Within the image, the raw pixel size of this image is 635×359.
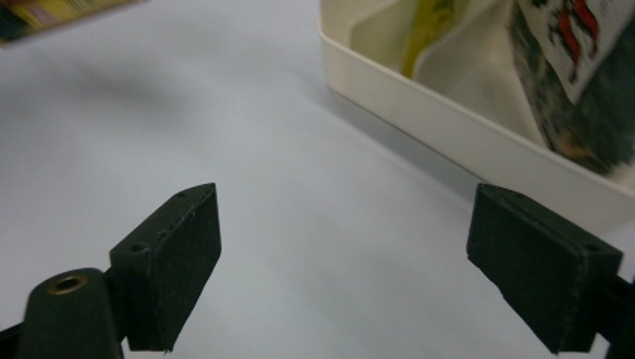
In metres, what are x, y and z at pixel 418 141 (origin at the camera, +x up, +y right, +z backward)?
(0.027, 0.073, -0.230)

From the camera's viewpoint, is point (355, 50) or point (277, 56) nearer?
point (355, 50)

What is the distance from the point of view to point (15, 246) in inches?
7.45

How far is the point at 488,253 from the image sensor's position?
0.091 m

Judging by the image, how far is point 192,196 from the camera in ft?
0.284

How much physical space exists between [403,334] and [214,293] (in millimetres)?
97

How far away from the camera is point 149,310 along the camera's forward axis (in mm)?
64

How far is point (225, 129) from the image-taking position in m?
0.243

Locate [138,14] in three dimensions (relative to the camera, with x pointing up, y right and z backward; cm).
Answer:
(18.2, -19.4, -35.2)

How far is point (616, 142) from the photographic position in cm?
13.8

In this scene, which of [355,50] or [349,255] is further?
[355,50]

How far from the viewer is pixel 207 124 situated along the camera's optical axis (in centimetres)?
24.6

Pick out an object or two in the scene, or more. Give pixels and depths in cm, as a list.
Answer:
- tray wall [450, 127]: 19.1 cm

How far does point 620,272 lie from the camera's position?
0.171 meters

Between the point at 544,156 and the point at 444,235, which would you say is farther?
the point at 444,235

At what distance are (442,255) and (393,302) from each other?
4.0 centimetres

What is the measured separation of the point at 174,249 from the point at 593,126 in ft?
0.585

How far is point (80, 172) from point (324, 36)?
19.1cm
